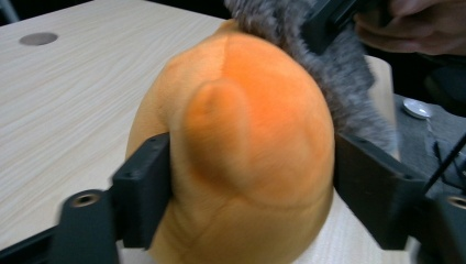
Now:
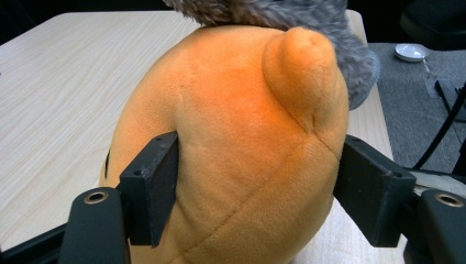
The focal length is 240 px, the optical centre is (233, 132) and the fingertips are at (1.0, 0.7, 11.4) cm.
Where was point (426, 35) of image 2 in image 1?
[445, 99]
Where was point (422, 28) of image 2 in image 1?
[443, 92]
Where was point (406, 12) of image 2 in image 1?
[432, 76]
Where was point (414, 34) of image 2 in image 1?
[436, 96]
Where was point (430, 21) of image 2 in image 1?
[452, 88]
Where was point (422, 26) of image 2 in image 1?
[443, 91]
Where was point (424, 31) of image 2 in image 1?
[443, 95]
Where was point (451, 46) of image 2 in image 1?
[463, 113]
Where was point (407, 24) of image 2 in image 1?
[431, 86]
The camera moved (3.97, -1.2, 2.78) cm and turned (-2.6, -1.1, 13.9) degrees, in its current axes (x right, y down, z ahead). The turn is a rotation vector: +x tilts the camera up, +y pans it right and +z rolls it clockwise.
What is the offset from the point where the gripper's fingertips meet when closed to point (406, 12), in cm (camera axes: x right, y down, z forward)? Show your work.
Match in image 1: (432, 76)
Lens distortion: small
With the camera's turn undone = (432, 76) rotated by (2.6, 1.1, -13.9) degrees = (422, 15)
Disparity in x = 422 - 406 = 16 px
Pixels from centre = 422 - 233 = 189 px
Depth = (focal length × move right - pixels from centre × move ahead) / disparity = (240 × 3.97 - 189 × 2.78) / 16 = (952.8 - 525.42) / 16 = 427.38 / 16 = 26.7 cm
Right of the camera ≈ 19.5 cm
Down from the camera ≈ -13.4 cm
From the fingertips = (right, down, depth) - fingertips = (19.5, -13.4, 26.7) - (1.0, 0.7, 11.4) = (18.5, -14.1, 15.3) cm
Between the fingers? no
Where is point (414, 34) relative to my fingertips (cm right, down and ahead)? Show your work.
Match in image 1: (436, 96)
Lens distortion: small
With the camera's turn undone = (436, 96) rotated by (2.6, 1.1, -13.9) degrees = (430, 34)
Disparity in x = 430 - 414 = 16 px
Pixels from centre = 430 - 233 = 197 px
Depth = (focal length × move right - pixels from centre × move ahead) / disparity = (240 × 3.97 - 197 × 2.78) / 16 = (952.8 - 547.66) / 16 = 405.14 / 16 = 25.3 cm
Right of the camera ≈ 19.4 cm
Down from the camera ≈ -10.4 cm
From the fingertips = (right, down, depth) - fingertips = (19.4, -10.4, 25.3) - (1.0, 0.7, 11.4) = (18.4, -11.1, 13.9) cm
Between the fingers? no
